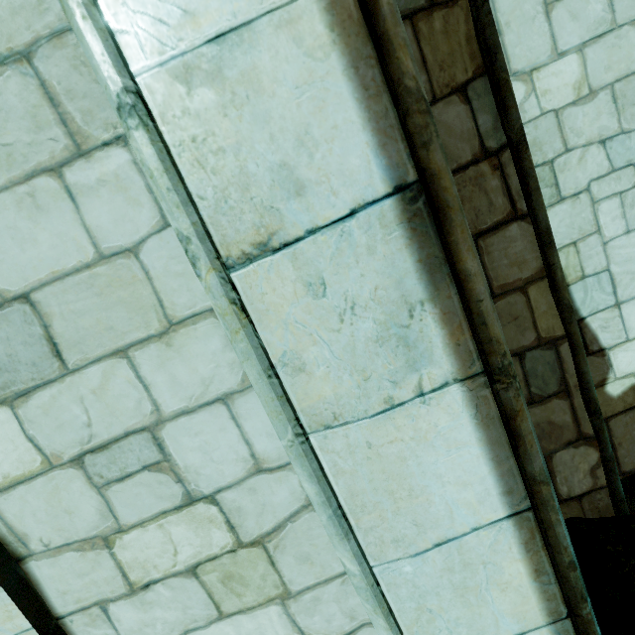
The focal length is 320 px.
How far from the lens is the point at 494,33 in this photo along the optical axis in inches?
64.8

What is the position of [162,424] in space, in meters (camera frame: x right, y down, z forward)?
(-0.63, 0.43, 1.29)

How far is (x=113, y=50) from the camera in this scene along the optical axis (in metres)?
0.74

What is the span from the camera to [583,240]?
2582 millimetres

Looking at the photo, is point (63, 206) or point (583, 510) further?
point (583, 510)

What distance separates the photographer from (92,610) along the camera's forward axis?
1.46m

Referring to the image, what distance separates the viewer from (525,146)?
1.75 m

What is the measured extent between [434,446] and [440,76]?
1.86 meters

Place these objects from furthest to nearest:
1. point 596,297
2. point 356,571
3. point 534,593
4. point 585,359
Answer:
1. point 596,297
2. point 585,359
3. point 534,593
4. point 356,571

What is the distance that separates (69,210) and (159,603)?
5.70ft

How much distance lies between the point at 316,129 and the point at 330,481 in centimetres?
101

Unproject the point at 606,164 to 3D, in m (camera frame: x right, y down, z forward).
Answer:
(2.26, -1.20, 2.48)

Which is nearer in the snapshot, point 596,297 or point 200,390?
point 200,390

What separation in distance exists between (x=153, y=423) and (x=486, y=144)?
2.19m

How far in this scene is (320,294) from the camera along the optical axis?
881 mm

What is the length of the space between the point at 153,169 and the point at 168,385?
82 cm

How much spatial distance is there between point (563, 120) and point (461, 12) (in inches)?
53.6

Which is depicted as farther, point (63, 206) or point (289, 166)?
point (63, 206)

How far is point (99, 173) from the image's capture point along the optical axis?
3.64ft

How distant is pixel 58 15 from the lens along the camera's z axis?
3.33 ft

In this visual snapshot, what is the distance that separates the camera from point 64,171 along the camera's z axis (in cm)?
111

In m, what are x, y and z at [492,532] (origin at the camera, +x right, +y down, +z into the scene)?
(0.58, 0.71, 1.05)

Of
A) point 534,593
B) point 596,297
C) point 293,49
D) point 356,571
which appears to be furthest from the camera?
point 596,297
